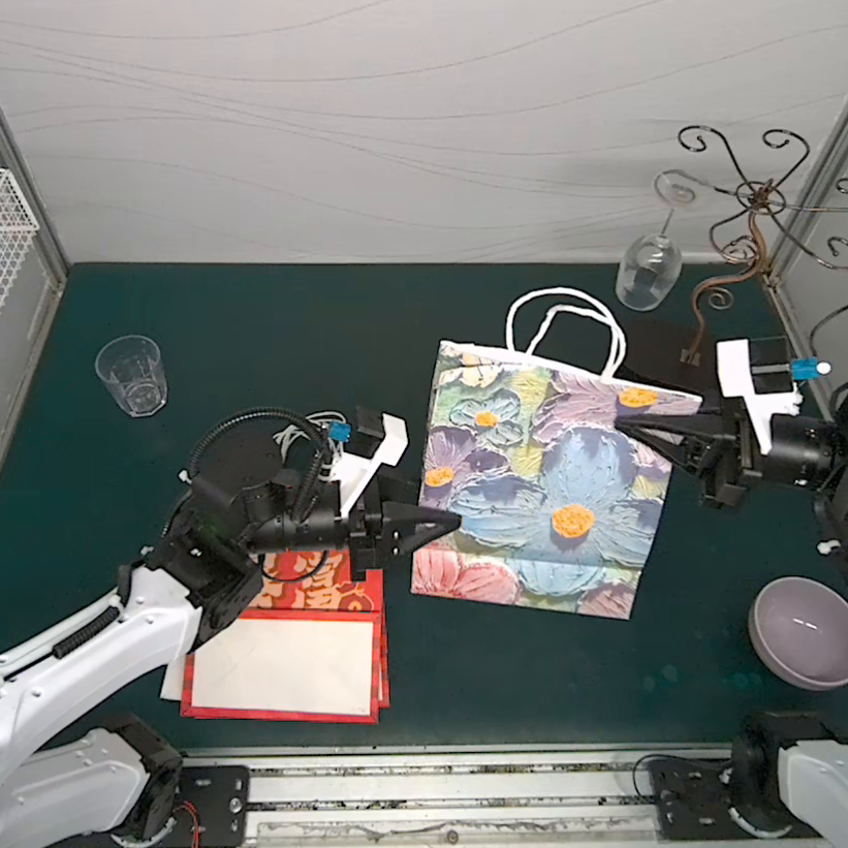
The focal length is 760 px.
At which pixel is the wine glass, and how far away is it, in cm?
(650, 267), 95.4 cm
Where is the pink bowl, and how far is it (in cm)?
(804, 632), 84.6 cm
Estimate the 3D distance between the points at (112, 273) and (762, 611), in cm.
103.9
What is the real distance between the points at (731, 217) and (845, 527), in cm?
41.7
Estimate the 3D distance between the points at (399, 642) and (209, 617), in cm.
32.8
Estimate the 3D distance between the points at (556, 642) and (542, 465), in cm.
32.2
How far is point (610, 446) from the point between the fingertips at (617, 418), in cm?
3.0
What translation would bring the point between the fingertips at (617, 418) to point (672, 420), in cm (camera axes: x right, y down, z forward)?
3.5, -0.1, -2.8
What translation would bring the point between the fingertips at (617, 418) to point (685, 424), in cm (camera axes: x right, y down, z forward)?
4.2, 0.0, -3.5
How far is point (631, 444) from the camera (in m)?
0.632
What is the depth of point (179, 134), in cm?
106.8
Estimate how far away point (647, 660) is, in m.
0.843
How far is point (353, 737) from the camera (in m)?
0.795
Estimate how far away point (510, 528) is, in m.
0.677
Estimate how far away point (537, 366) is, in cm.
59.9
